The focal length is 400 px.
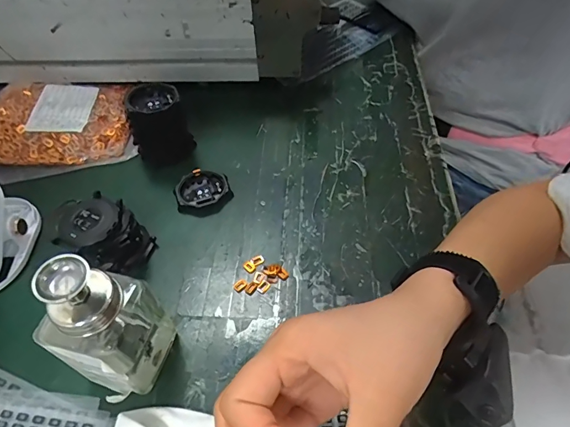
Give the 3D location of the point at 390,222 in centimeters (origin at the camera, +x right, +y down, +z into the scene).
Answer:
(9.8, 0.8, 36.7)

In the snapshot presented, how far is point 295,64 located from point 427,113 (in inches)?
6.33

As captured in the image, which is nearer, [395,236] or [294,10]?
[395,236]

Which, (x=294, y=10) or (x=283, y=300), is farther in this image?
(x=294, y=10)

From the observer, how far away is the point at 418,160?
0.412 m

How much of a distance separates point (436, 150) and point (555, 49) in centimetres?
34.0

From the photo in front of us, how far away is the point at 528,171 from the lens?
1.920 ft

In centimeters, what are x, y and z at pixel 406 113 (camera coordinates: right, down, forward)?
(14.1, -11.6, 46.0)

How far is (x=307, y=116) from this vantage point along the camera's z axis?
0.471 m

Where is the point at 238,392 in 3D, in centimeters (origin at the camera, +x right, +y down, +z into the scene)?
(-2.1, 8.0, 17.6)

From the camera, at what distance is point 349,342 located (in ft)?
0.606

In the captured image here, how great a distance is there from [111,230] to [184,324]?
93 mm

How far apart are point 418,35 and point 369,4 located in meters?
0.111

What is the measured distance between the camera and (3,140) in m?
0.425

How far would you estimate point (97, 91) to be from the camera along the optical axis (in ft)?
1.545

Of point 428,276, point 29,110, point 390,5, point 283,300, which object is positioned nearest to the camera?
point 428,276

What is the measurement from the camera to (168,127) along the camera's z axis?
1.358 ft

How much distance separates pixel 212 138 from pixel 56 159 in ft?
0.549

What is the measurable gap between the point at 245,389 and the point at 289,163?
0.278m

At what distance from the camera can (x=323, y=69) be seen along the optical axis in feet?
1.710

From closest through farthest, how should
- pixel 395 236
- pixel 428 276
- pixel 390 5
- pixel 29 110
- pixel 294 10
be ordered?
1. pixel 428 276
2. pixel 395 236
3. pixel 294 10
4. pixel 29 110
5. pixel 390 5

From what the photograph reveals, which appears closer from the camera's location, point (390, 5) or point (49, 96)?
point (49, 96)

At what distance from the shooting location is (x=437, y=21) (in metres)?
0.497
